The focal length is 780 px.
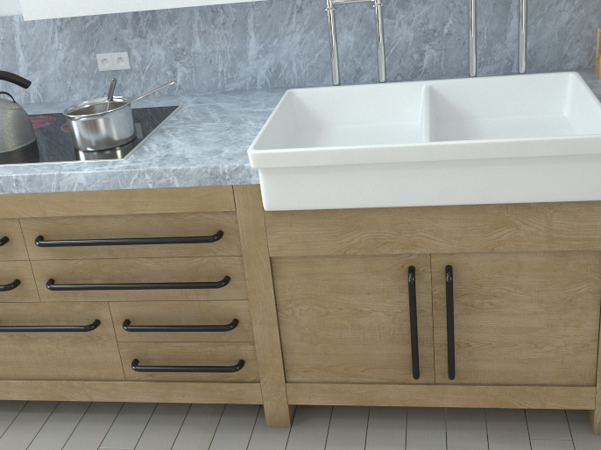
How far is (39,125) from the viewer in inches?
116

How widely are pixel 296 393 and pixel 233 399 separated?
224 millimetres

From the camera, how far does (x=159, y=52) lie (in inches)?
124

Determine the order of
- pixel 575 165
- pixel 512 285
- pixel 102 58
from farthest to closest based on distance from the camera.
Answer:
pixel 102 58, pixel 512 285, pixel 575 165

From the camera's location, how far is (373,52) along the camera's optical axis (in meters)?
3.02

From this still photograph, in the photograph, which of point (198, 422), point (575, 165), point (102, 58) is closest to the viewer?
point (575, 165)

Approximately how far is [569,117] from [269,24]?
1.18 meters

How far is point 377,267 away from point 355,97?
0.74m

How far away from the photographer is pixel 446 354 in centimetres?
246

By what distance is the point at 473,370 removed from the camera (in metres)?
2.48

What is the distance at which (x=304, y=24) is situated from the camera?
3020mm

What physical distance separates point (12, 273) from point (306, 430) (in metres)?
1.12

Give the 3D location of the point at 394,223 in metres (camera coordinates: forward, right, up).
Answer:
(2.30, 0.28, 0.00)

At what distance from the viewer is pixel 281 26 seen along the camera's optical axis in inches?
120

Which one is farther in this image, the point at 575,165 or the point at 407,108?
the point at 407,108

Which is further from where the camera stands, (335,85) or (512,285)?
(335,85)

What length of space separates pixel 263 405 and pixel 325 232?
80 centimetres

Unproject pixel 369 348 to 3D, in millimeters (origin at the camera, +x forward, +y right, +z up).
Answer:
(2500, 221, -396)

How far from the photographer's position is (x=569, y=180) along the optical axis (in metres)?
2.14

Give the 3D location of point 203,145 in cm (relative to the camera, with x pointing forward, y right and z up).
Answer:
(250, -31, 26)

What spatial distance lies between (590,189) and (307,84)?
1322 millimetres

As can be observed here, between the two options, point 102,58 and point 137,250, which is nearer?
point 137,250

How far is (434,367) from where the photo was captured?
8.18 ft
